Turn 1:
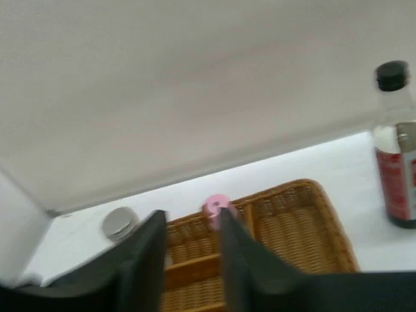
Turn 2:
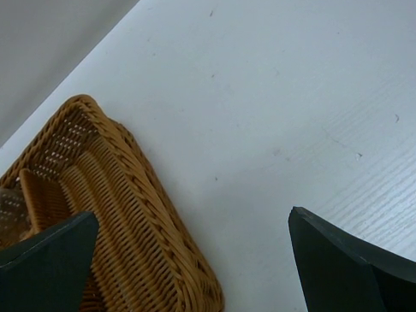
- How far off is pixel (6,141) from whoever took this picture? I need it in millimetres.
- 572 mm.
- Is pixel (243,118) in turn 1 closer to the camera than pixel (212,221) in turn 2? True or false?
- False.
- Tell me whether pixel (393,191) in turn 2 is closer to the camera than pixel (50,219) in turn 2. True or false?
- True.
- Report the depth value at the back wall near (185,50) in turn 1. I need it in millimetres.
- 640 mm.
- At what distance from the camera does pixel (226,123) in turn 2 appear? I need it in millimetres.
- 331 mm.
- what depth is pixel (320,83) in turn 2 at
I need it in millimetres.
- 294 mm.
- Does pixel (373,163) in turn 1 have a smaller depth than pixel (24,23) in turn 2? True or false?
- False.
